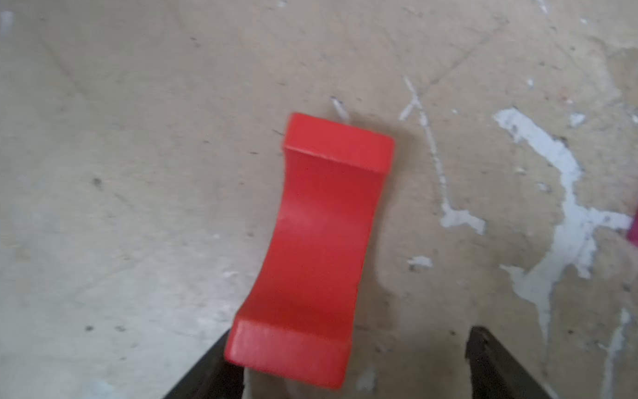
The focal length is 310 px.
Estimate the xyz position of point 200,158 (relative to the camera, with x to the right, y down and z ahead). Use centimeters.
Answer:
(-4.1, -1.4, 11.7)

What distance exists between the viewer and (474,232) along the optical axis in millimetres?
105

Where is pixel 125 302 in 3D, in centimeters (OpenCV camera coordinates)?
(-6.3, 3.1, 11.6)

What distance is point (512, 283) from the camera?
103mm

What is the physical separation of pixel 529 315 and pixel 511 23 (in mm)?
101

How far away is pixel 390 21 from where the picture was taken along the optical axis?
113 millimetres

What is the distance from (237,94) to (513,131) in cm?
10.3

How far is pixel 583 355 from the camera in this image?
0.325 ft

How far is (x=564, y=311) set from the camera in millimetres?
101

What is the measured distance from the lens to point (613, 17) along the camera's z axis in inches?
4.11

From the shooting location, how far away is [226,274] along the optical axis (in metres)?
0.113

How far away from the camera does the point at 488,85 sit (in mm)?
108

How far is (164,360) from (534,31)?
0.564 feet

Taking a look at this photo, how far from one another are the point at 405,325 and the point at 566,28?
12.2 cm

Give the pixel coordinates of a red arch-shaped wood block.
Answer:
[321, 239]
